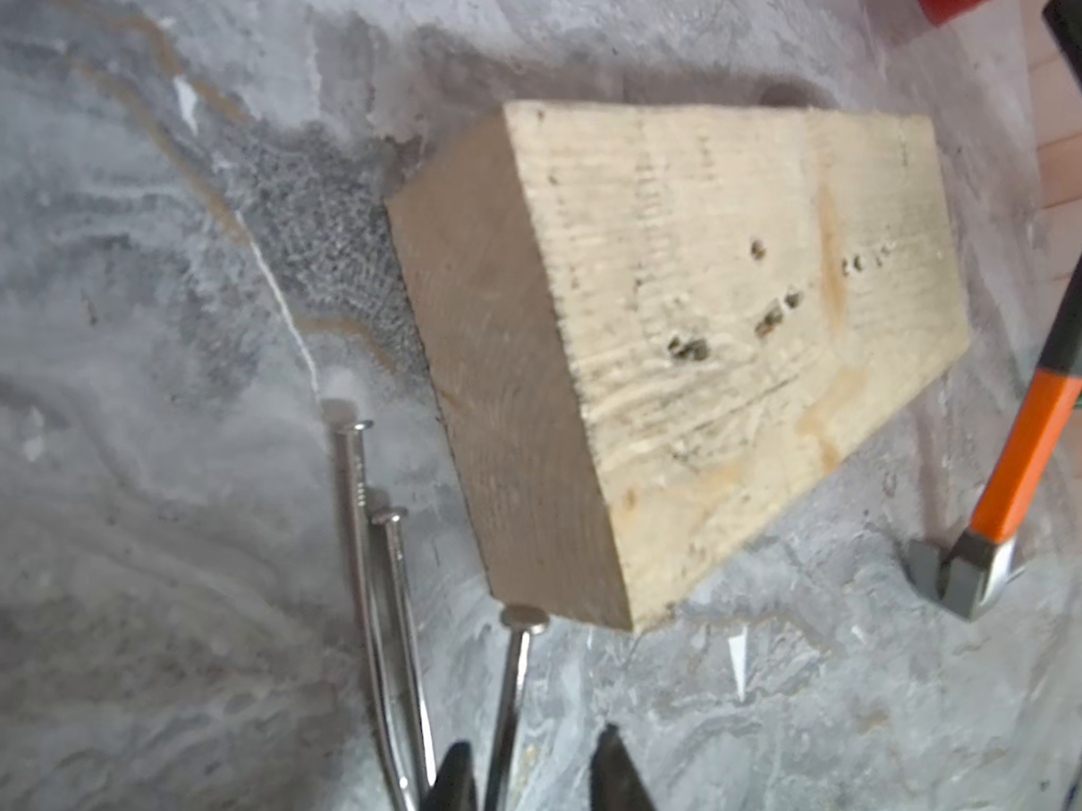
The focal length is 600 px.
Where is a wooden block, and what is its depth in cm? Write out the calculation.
Pixel: (685, 285)
Edges: (642, 107), (756, 531)
Span in pixels = √((756 − 642)² + (531 − 107)²) = 439 px
Actual span ≈ 7.6 cm
Depth = focal length × actual span ÷ span in pixels = 600 × 7.6 ÷ 439 = 10.4 cm
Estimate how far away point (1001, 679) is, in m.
0.34
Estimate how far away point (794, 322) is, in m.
0.13
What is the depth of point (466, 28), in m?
0.13
